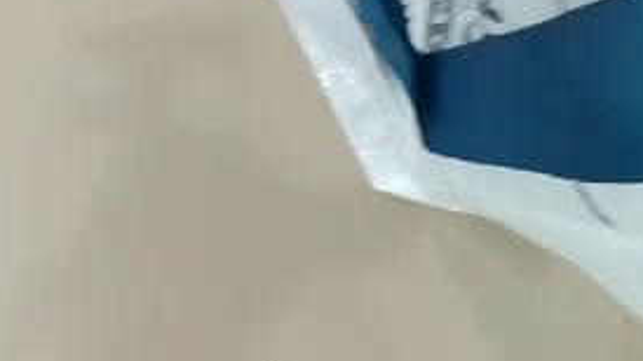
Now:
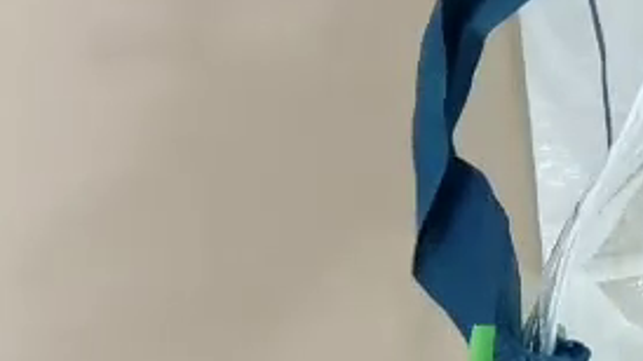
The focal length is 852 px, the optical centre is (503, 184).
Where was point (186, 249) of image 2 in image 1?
[92, 313]
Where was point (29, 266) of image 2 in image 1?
out of view
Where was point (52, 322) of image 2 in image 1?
out of view
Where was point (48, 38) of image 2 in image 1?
out of view
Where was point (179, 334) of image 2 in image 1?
out of view
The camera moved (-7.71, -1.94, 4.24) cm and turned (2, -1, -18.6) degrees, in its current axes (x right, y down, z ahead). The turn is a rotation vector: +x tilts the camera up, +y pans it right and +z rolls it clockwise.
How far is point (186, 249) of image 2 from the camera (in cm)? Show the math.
Same point in image 1: (92, 313)
Lens distortion: too large to triangulate
Depth ≈ 37.2 cm
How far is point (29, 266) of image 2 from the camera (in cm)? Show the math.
Same point in image 1: out of view, so can't triangulate
Depth ≈ 36.2 cm
